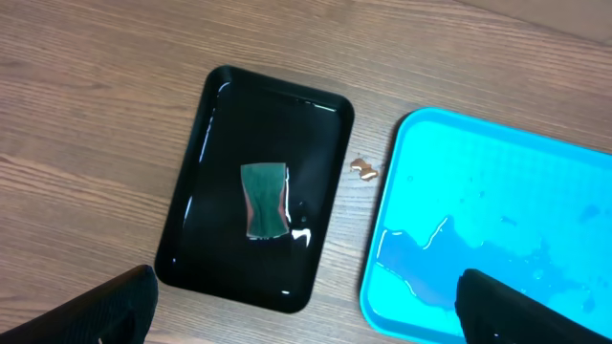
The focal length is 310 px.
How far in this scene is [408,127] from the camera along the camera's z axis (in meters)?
0.424

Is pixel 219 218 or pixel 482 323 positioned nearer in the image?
pixel 482 323

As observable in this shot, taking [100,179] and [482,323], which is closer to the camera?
[482,323]

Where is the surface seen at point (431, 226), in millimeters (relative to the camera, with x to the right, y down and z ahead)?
(169, 74, 423)

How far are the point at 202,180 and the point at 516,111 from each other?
45.2 centimetres

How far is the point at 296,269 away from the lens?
0.407 metres

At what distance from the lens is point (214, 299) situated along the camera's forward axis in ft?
1.311

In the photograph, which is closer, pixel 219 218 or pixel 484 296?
pixel 484 296

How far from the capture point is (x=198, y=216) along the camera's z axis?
0.402 metres

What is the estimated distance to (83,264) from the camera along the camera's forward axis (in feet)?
1.284

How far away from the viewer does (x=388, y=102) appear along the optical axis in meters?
0.432

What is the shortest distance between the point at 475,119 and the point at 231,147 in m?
0.334

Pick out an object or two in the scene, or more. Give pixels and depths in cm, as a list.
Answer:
- small brown scrap (363, 171): 42.3 cm
- green sponge (263, 199): 38.5 cm
- wet black tray (207, 143): 40.8 cm

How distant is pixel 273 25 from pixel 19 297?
0.479 meters

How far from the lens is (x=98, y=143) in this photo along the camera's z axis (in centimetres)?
40.2

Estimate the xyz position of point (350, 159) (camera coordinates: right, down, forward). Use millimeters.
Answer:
(58, -19, 423)

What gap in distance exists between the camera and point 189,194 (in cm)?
40.2

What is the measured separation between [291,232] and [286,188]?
0.196ft
